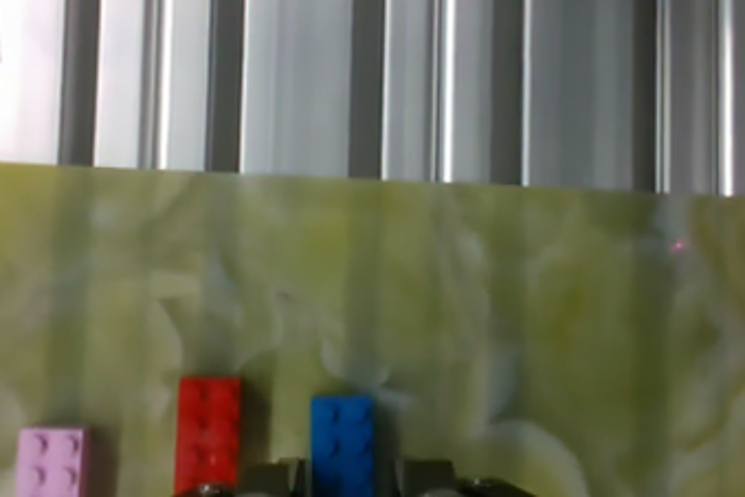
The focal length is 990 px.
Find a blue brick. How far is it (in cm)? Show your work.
Location: (343, 416)
Edge pixels: (313, 454), (373, 452)
Size in pixels = √((373 − 313)² + (454 − 452)²) = 60 px
True size ≈ 1.5 cm
Distance from the camera = focal length × true size / size in pixels = 990 × 1.5 / 60 = 24.8 cm
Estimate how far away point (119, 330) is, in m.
0.270
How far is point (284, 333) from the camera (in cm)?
27.2
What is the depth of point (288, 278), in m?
0.273
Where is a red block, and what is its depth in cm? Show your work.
Location: (207, 429)
Edge pixels: (176, 434), (238, 436)
Size in pixels = √((238 − 176)² + (436 − 434)²) = 62 px
True size ≈ 1.6 cm
Distance from the camera = focal length × true size / size in pixels = 990 × 1.6 / 62 = 25.5 cm
